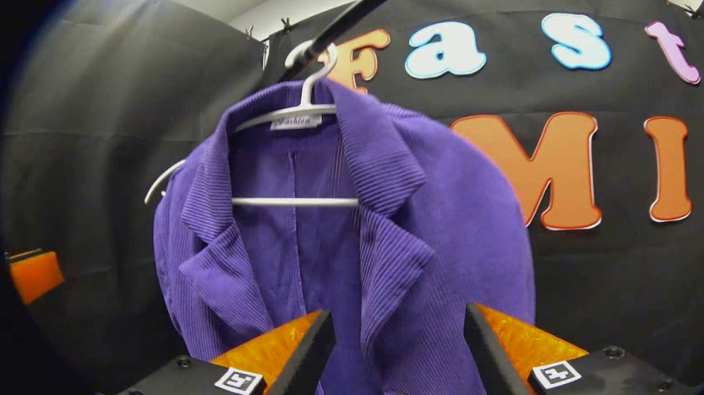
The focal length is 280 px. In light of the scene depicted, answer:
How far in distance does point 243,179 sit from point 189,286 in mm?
156

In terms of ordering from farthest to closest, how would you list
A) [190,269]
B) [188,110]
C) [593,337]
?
[188,110], [593,337], [190,269]

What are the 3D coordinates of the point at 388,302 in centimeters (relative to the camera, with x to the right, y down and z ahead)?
(2.4, 8.4, 17.7)

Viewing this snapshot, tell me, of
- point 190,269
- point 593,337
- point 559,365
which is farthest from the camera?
point 593,337

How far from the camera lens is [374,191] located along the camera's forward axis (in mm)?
203

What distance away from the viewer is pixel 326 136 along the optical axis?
0.27 m

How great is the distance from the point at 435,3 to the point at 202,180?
2.971 ft

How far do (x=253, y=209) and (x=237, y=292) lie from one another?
10.2cm

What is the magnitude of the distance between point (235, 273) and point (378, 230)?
0.16 m

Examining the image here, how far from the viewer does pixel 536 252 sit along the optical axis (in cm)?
54.9

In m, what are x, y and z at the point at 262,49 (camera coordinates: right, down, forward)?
(-0.448, -0.774, 1.045)

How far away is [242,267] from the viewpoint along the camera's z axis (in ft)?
0.86

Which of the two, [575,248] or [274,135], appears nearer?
[274,135]

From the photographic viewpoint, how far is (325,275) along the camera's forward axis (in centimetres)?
27.5

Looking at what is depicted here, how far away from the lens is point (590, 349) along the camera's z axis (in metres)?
0.43

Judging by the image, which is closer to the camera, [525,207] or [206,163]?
[206,163]

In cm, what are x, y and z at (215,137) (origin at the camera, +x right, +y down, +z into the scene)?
(-14.3, -6.9, 24.8)

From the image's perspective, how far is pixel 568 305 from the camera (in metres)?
0.49

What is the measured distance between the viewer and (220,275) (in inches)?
9.69

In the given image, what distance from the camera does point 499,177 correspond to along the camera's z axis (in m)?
0.20

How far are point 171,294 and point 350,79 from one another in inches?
32.43

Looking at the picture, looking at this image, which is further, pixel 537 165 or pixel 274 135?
pixel 537 165
